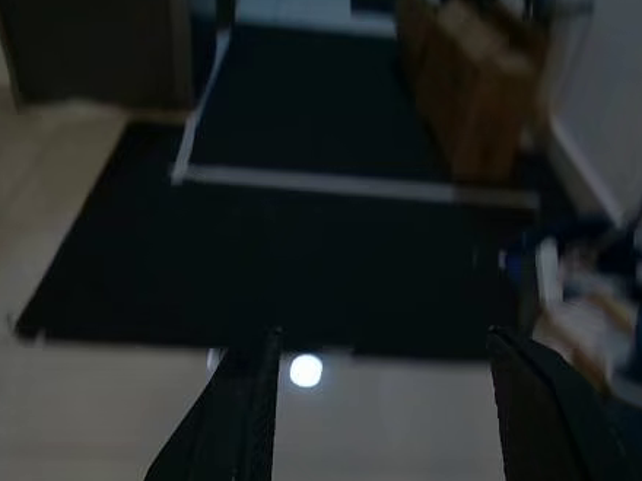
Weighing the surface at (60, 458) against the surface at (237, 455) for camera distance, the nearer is the surface at (237, 455).
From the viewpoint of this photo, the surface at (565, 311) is 1040 millimeters away.
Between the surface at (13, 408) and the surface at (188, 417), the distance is 994 millimeters.
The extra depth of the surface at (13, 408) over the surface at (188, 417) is 843 millimeters.
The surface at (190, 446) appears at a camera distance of 75 millimeters.
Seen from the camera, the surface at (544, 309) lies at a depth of 1077 millimeters.
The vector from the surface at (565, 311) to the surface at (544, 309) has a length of 43 millimeters.
